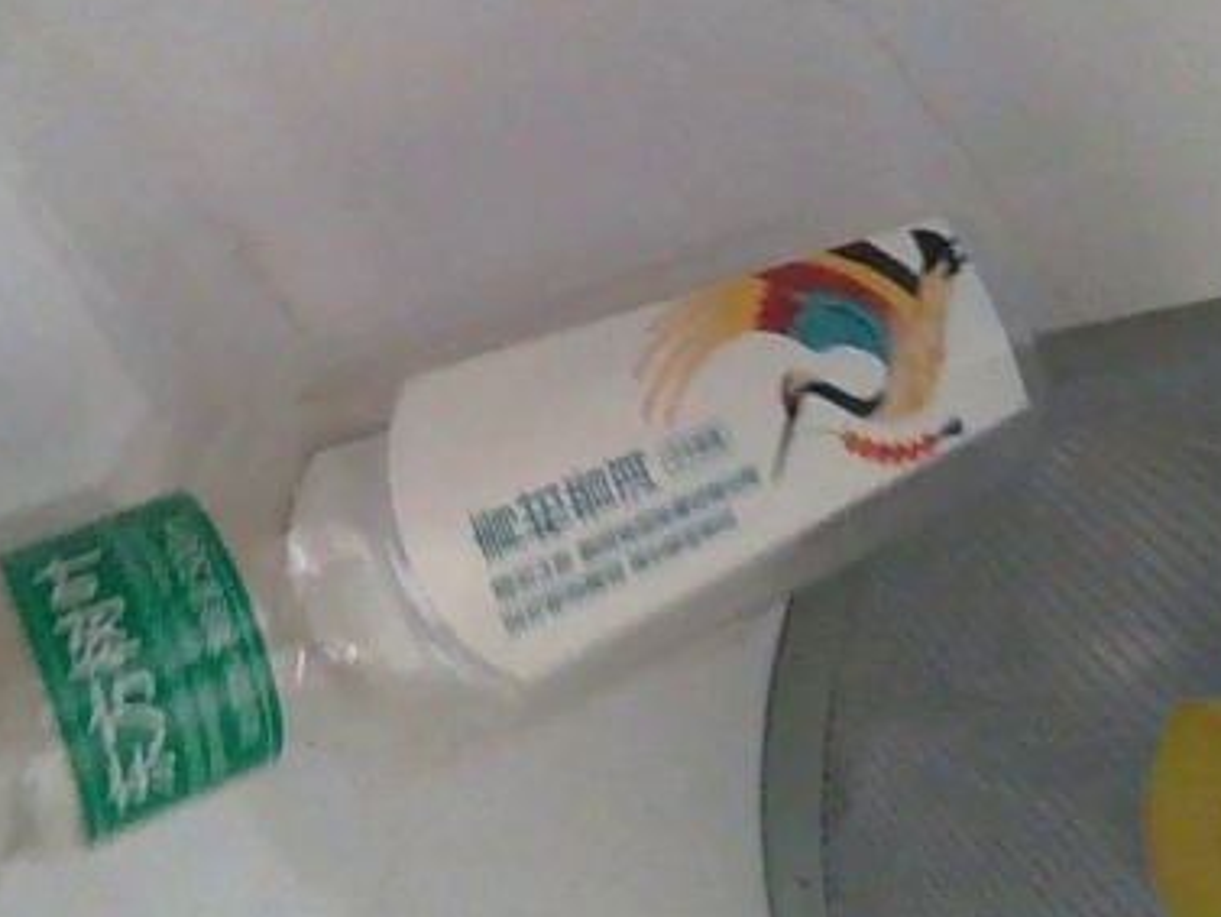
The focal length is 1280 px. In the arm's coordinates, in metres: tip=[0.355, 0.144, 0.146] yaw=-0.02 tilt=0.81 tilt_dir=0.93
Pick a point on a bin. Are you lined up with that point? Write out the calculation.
Bin: pixel (1067, 562)
Spot straight below the gripper: (156, 668)
Error right in the picture ≈ 0.151 m
Error up in the picture ≈ 0.011 m
Picture right, in the arm's axes = (cos(yaw), sin(yaw)) = (cos(-0.02), sin(-0.02)) = (1.000, -0.020)
Picture up, in the arm's axes = (-sin(yaw), cos(yaw)) = (0.020, 1.000)
Move = error right × picture right + error up × picture up = 0.151 × (1.000, -0.020) + 0.011 × (0.020, 1.000) = (0.151, 0.008) m
New position = tip + move = (0.355, 0.144) + (0.151, 0.008) = (0.506, 0.152) m
Length of the move = √(0.151² + 0.008²) = 0.151 m
Lined up (within 0.02 m)? 0.151 ≥ 0.02, so no
